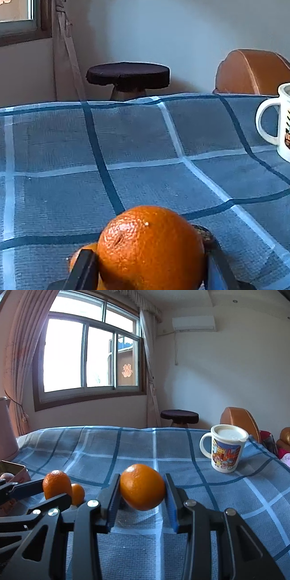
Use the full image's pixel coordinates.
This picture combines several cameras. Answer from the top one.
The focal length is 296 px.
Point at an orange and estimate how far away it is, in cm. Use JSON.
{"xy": [152, 259], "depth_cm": 10.6}
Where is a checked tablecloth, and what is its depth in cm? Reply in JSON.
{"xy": [31, 186], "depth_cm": 29.1}
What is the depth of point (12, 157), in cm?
32.1
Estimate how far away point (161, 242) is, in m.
0.109
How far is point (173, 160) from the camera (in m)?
0.365
